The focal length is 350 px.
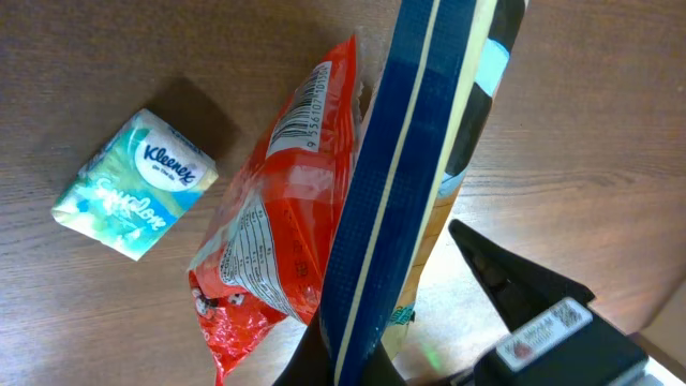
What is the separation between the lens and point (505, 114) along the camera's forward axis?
300mm

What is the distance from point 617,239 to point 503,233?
24.4cm

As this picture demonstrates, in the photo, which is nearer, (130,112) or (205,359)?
(130,112)

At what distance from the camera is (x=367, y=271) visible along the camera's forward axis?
0.213 feet

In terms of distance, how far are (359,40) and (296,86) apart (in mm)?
51

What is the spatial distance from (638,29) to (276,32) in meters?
0.327

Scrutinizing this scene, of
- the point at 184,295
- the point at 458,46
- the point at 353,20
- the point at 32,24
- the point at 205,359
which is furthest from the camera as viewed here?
the point at 205,359

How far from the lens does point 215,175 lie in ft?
0.689

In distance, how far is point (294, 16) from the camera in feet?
0.668

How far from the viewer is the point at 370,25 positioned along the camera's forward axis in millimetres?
222

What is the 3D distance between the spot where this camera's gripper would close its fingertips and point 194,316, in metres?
0.232

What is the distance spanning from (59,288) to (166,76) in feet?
0.531

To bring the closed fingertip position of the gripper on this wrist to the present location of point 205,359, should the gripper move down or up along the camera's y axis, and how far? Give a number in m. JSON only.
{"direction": "down", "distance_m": 0.115}

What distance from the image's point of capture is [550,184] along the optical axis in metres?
0.371

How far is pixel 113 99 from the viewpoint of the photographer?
19.0 centimetres

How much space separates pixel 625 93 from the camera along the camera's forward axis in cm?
34.6

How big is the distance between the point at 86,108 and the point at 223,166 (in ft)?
0.261

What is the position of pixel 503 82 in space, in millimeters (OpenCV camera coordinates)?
(130, -91, 282)

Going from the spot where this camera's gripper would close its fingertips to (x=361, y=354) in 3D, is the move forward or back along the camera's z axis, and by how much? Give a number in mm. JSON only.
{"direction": "back", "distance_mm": 33}

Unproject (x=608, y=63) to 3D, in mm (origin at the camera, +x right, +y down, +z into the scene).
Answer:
(244, -120, 317)

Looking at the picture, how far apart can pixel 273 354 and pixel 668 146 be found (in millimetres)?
519

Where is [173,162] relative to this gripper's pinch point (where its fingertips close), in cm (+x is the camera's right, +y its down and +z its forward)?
(-9.4, -5.1, 9.7)

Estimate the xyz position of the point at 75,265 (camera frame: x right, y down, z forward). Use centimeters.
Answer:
(-17.7, 4.7, 22.7)

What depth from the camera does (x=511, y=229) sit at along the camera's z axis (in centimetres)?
38.4

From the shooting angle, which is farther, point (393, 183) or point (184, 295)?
point (184, 295)

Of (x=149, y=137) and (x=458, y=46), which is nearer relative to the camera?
(x=458, y=46)

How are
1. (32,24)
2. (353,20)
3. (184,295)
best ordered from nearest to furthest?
(32,24)
(353,20)
(184,295)
